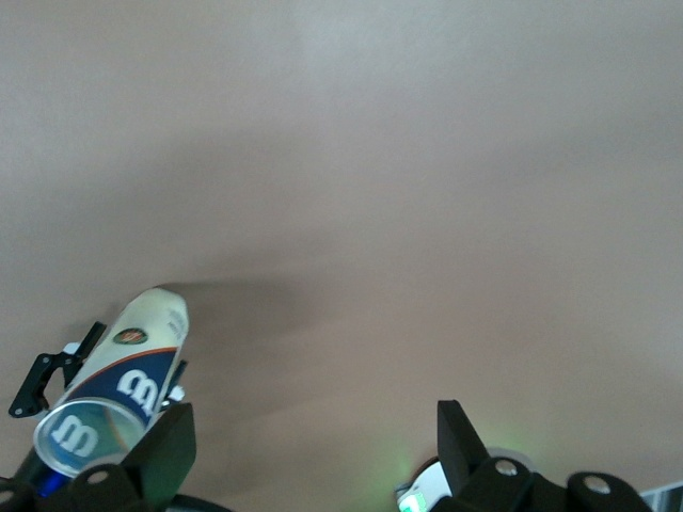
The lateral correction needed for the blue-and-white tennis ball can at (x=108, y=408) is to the left.
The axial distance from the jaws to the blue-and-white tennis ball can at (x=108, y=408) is 17.8 cm.
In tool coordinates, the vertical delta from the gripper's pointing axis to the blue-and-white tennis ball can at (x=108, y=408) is 9.0 cm down.
